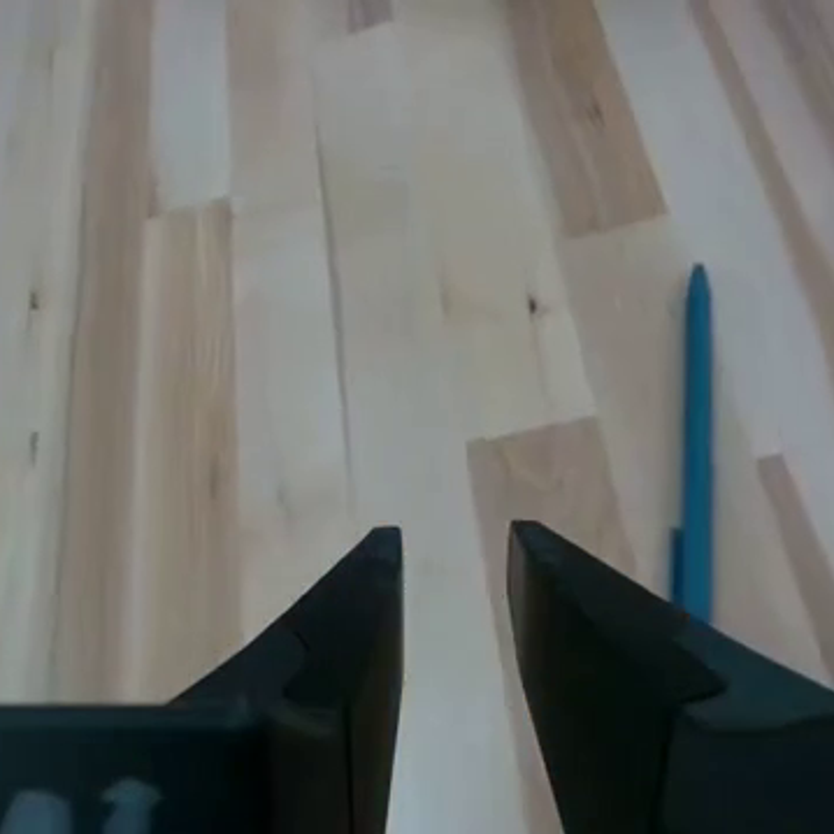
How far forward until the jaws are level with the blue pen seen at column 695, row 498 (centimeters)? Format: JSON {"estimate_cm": 12}
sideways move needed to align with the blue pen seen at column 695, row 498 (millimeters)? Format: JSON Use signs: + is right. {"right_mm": 88}
